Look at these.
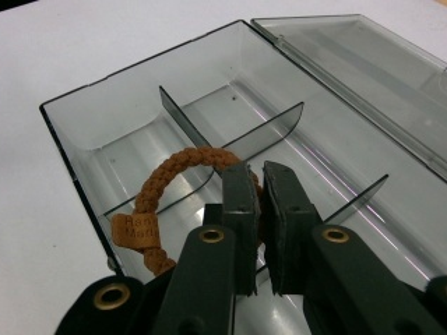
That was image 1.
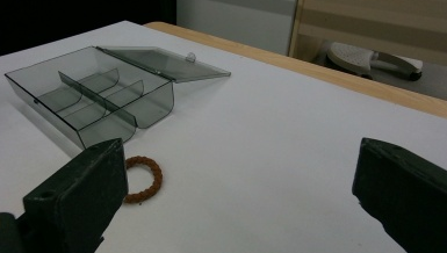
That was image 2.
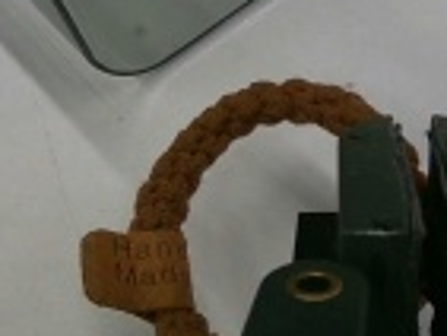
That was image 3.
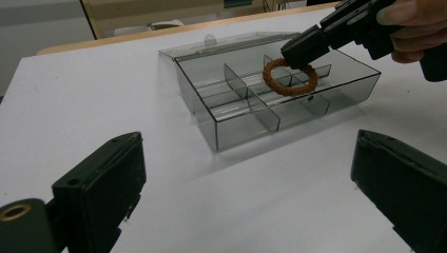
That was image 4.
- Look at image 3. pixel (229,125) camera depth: 104 millimetres
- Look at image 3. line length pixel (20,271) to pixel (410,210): 90 millimetres
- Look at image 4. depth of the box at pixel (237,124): 187 millimetres
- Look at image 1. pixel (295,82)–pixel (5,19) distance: 273 millimetres
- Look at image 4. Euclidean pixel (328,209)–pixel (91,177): 163 millimetres
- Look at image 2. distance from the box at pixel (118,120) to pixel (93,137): 30 millimetres
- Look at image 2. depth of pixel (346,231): 202 millimetres
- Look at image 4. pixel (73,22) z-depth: 1151 millimetres
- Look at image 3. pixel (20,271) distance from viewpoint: 143 millimetres
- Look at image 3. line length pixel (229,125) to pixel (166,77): 60 millimetres
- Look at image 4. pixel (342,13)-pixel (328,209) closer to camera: Pixel (328,209)
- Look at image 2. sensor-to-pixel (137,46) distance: 493 millimetres
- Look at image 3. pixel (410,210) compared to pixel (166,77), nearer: Pixel (410,210)
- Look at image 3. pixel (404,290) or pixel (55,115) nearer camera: Pixel (404,290)
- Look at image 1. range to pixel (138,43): 245 millimetres
